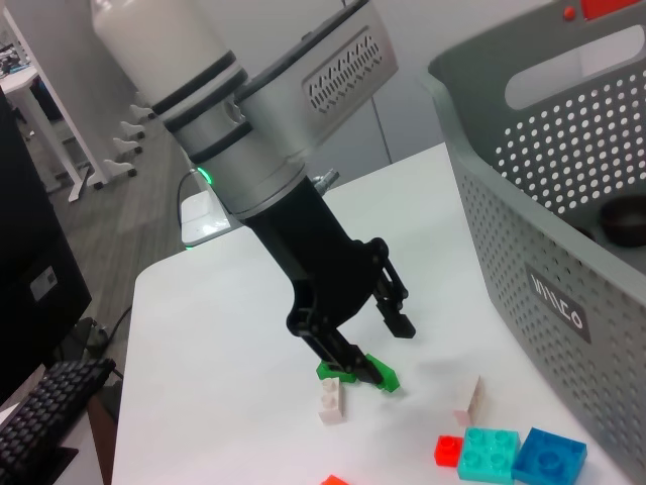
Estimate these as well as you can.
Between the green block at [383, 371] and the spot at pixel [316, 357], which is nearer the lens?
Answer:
the green block at [383, 371]
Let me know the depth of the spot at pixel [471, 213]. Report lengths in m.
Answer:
roughly 0.40 m
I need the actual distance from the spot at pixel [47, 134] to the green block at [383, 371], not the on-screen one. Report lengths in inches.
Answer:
roughly 143 in
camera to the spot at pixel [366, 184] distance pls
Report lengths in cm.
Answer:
roughly 73 cm
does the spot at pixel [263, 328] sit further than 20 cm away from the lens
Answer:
yes
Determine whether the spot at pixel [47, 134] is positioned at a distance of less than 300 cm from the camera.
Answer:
no
